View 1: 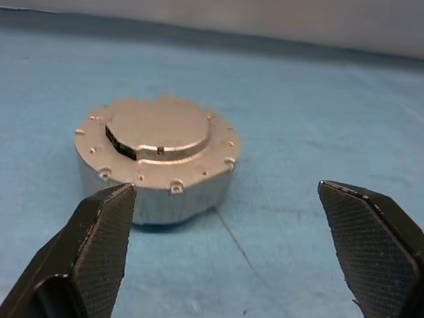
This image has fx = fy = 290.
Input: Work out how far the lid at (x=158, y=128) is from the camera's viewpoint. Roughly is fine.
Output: roughly 18 centimetres
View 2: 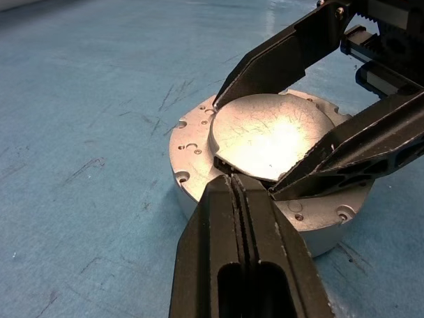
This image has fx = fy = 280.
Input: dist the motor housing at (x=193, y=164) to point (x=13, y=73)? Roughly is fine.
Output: roughly 26 centimetres
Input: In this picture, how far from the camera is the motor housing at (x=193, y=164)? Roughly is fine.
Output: roughly 12 centimetres
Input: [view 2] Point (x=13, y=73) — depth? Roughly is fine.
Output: roughly 27 centimetres
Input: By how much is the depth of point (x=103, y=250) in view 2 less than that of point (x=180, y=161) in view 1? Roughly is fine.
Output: 5 centimetres
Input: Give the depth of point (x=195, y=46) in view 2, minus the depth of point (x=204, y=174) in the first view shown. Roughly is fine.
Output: 14 centimetres
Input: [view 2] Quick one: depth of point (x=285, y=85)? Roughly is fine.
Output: roughly 15 centimetres
